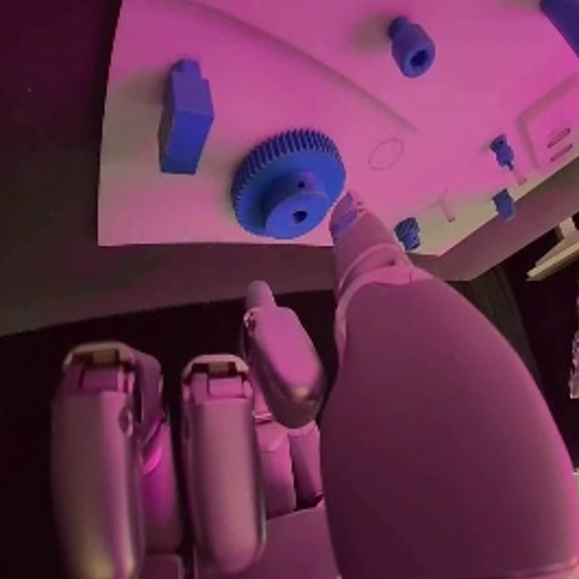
excess range of the point at (562, 386) relative to the point at (336, 125) ... 1.62 m
the point at (299, 103) depth ... 0.12 m
camera distance the point at (336, 146) minus the point at (388, 101) ... 0.03 m
Distance (the point at (159, 308), the point at (553, 205)) ... 0.56 m
closest to lens, the point at (553, 205) or the point at (159, 308) ... the point at (159, 308)
